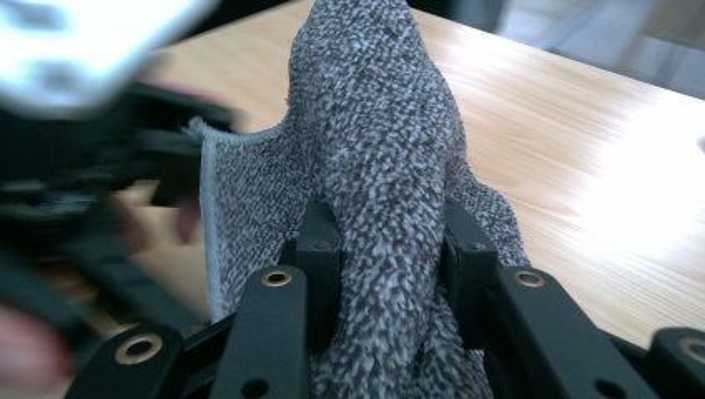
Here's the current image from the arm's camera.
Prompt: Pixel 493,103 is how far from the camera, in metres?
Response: 0.363 metres

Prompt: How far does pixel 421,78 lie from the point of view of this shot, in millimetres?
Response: 100 millimetres

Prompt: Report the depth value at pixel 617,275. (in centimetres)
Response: 23.1 centimetres

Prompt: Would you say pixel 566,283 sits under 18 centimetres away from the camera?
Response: No

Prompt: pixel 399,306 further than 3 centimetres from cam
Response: Yes

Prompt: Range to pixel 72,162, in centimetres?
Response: 11.0 centimetres

